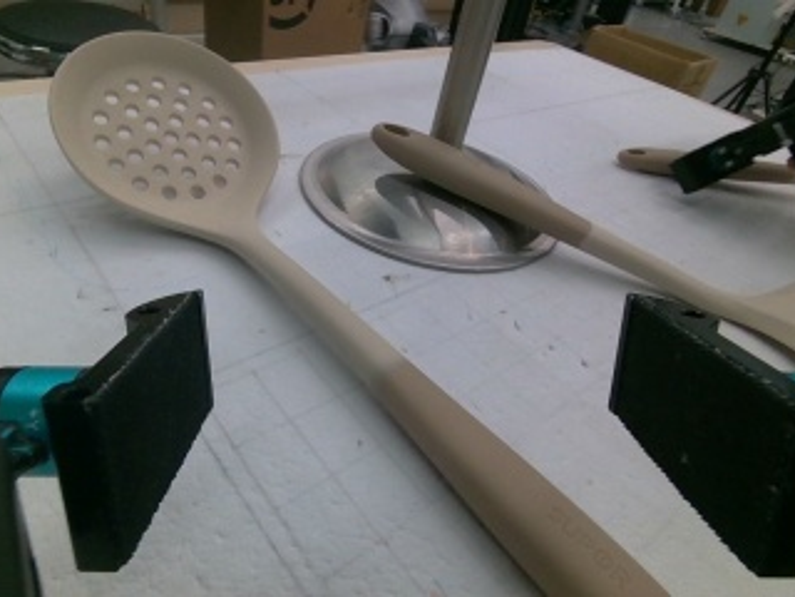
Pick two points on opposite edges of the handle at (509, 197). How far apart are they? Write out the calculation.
Real span ~ 20.1 cm
Edges: (373, 129), (739, 313)
Span in pixels = sqrt((739 - 373)**2 + (313 - 129)**2) = 410 px
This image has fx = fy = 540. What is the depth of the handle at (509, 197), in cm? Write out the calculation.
Distance from the camera = focal length * real span / span in pixels = 540 * 20.1 / 410 = 26.5 cm
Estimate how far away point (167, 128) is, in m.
0.26
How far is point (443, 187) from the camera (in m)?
0.30
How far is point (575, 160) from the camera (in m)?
0.38
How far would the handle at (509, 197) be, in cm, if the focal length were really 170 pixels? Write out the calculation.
Distance from the camera = focal length * real span / span in pixels = 170 * 20.1 / 410 = 8.3 cm
